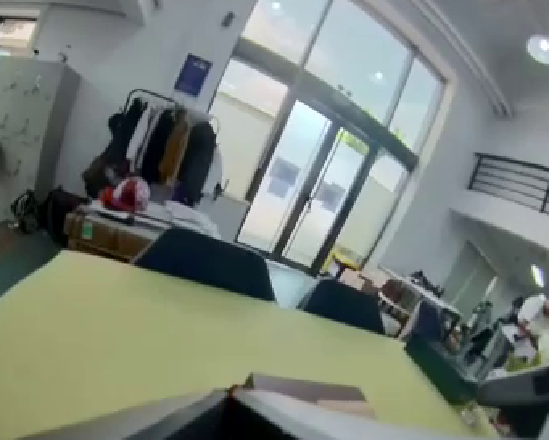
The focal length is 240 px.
Would you say point 406,382 or point 57,228 is farther from the camera? point 57,228
How far away does point 82,310 sit from the point where this was shot? Roughly is fine. 27 cm
How much extra distance from the camera does point 280,253 have compared with point 190,132? Roughly is fine. 138 cm
What's the depth of point 58,173 in this frame? Roughly is fine. 220 cm
Roughly how far is point 190,132 from point 58,173 in the actual scene? Roughly is fine. 167 cm
how far point 406,382 from point 280,253
Roughly is fine. 341 cm
